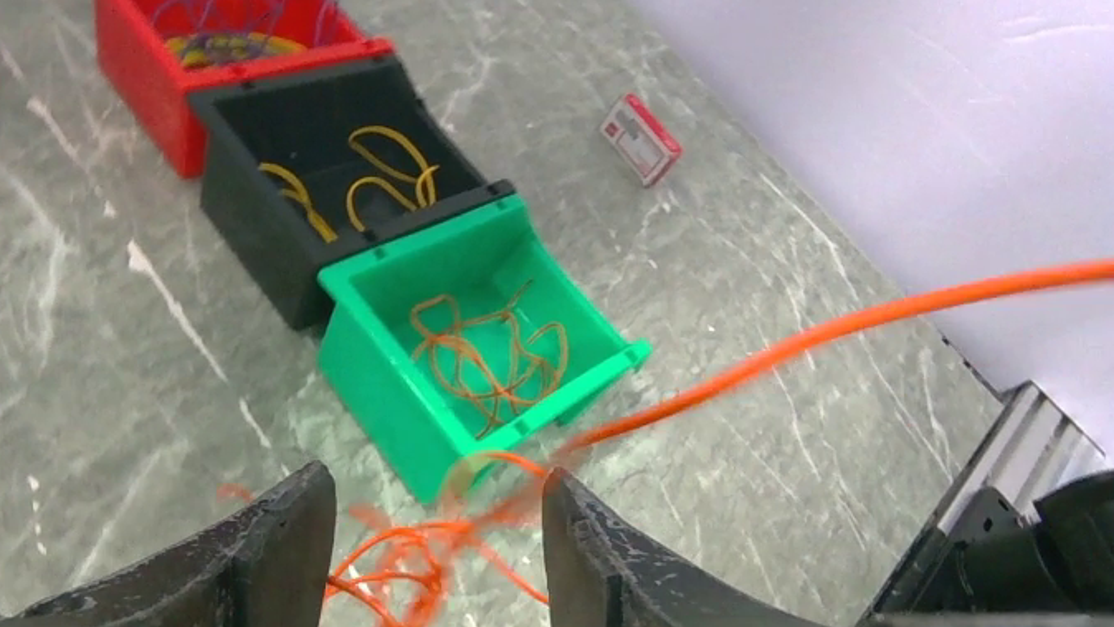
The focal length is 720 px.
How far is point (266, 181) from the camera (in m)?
0.348
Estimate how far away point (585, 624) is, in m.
0.101
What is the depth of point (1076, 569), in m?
0.427
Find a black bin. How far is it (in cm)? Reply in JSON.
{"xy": [280, 121], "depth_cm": 40.5}
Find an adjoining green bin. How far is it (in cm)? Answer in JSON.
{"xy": [475, 258], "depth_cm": 42.5}
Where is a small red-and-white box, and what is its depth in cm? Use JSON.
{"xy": [630, 126], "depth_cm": 59.4}
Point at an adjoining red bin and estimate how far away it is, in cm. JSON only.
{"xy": [134, 43], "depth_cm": 37.8}
